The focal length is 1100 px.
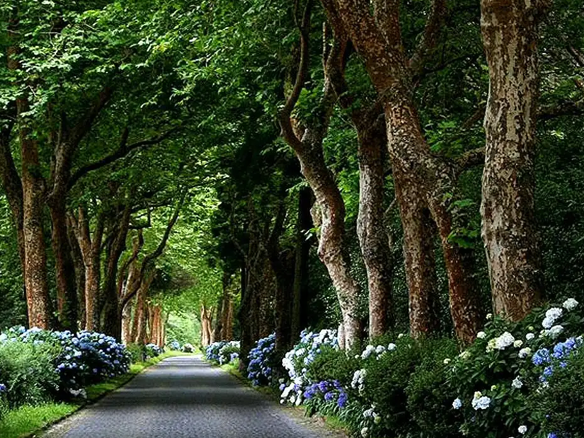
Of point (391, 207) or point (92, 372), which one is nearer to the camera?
point (391, 207)

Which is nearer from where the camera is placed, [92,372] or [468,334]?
[468,334]

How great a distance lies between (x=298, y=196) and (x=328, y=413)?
10.2 metres

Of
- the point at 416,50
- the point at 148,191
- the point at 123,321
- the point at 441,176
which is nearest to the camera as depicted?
the point at 441,176

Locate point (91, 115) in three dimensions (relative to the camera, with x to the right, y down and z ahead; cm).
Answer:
(-519, -268, 2838)

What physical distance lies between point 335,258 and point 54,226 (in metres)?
9.55

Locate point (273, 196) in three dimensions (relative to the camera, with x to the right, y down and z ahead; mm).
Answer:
(-560, -647, 32471)

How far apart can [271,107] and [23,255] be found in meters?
10.0

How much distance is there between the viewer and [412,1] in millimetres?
21353

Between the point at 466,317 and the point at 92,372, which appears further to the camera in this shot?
the point at 92,372

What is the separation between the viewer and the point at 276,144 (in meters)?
28.3

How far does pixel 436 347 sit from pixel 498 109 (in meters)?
3.76

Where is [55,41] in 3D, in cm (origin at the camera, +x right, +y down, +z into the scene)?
(-547, -412, 2536)

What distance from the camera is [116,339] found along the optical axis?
50273 mm

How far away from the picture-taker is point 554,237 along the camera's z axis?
19370mm

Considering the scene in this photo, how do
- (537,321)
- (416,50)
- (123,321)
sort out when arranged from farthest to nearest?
1. (123,321)
2. (416,50)
3. (537,321)

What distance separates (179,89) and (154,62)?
1850mm

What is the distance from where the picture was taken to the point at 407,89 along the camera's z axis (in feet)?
47.6

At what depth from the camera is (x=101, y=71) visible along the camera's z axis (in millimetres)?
24789

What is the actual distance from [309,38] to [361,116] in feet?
11.3

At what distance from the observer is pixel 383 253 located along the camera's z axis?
20072 mm

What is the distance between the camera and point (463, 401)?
1166 cm

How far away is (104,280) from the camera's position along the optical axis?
1983 inches
